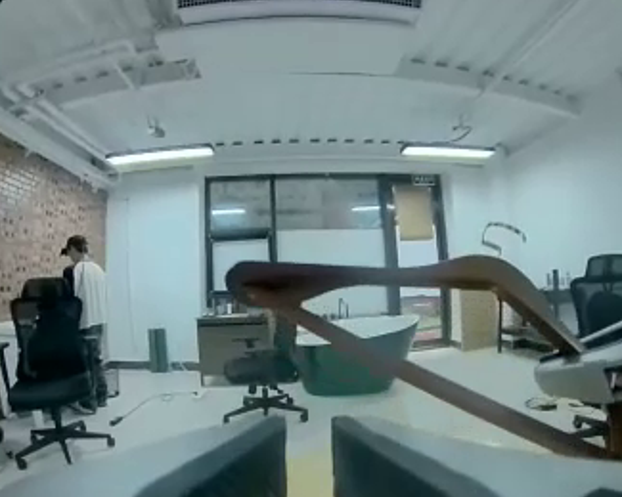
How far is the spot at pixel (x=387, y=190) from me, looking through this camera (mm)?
5069mm
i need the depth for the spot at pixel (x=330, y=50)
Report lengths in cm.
215.0cm
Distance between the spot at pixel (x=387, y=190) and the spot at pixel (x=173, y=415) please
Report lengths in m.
4.697m
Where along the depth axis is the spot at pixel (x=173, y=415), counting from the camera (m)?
2.567m
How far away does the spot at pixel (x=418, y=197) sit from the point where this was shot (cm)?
507.8cm
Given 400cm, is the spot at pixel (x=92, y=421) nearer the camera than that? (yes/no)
yes
